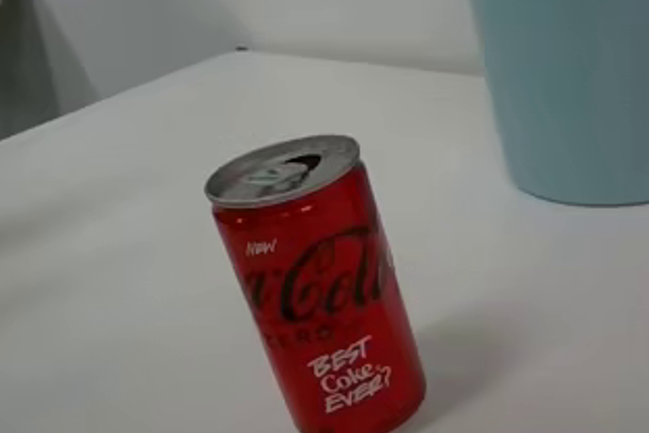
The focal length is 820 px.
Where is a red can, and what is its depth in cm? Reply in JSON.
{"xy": [306, 240], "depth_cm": 25.4}
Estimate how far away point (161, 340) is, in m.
0.399
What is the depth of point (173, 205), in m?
0.555
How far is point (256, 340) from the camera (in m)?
0.380
